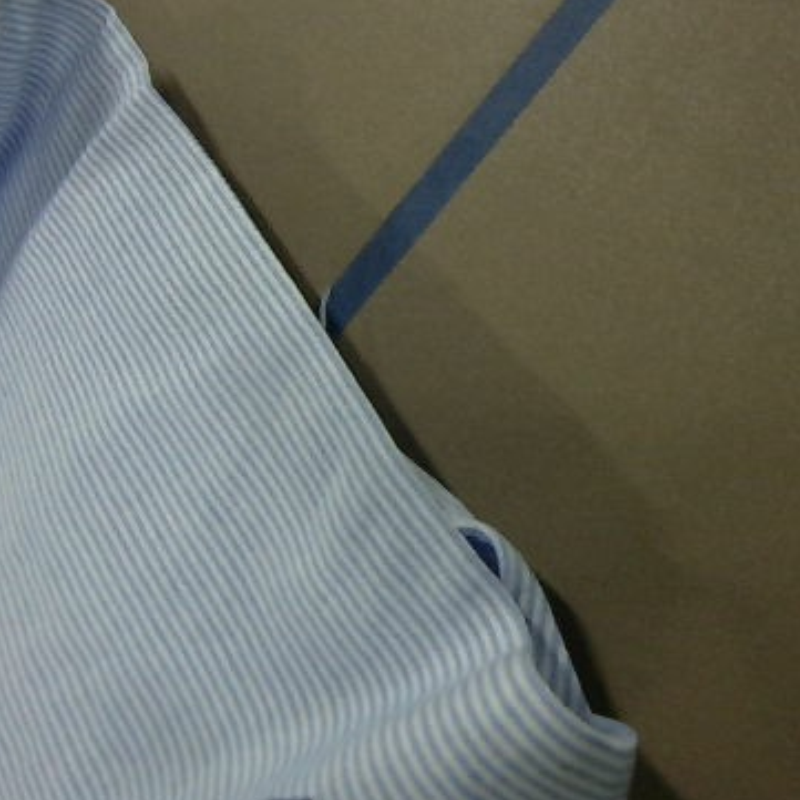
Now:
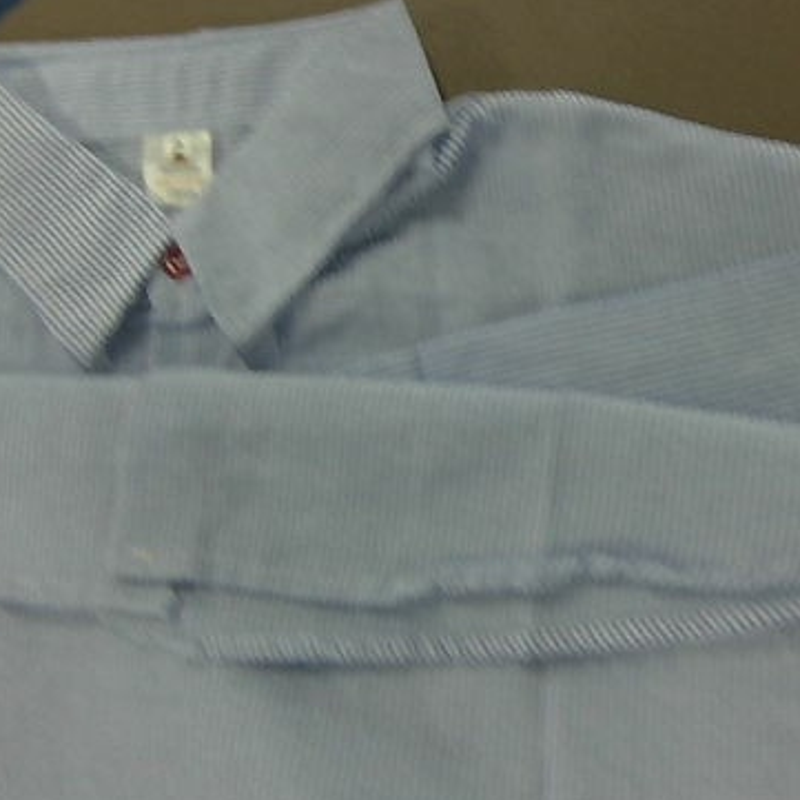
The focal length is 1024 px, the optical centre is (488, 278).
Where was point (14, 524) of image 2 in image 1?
out of view
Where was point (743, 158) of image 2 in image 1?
out of view
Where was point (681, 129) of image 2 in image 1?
out of view
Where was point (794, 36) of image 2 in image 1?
out of view
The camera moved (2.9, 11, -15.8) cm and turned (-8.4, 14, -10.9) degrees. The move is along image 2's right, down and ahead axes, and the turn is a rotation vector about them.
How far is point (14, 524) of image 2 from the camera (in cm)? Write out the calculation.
Same point in image 1: out of view, so can't triangulate
Depth by eye ≈ 32.2 cm
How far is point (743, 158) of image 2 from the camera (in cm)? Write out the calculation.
Same point in image 1: out of view, so can't triangulate
Depth by eye ≈ 31.7 cm
